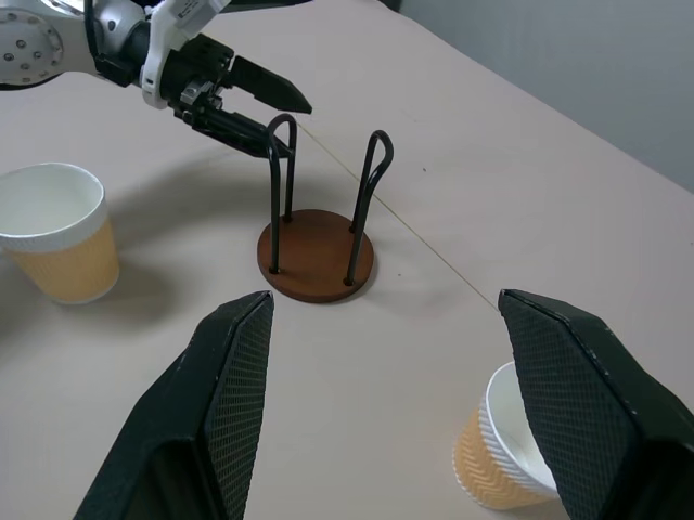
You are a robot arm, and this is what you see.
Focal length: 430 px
1. Work out which of the point at (540, 495) and the point at (48, 299) is closer to the camera.
The point at (540, 495) is closer.
2. Let me know how far beyond the point at (557, 407) the point at (463, 488) sits along the viewing direction.
About 19.1 cm.
3. Work out how far the point at (164, 30) is from the point at (48, 299).
I get 20.5 cm.
4. Work out how far the point at (228, 119) is from the camera's viewpoint.
It's about 31.7 cm away.
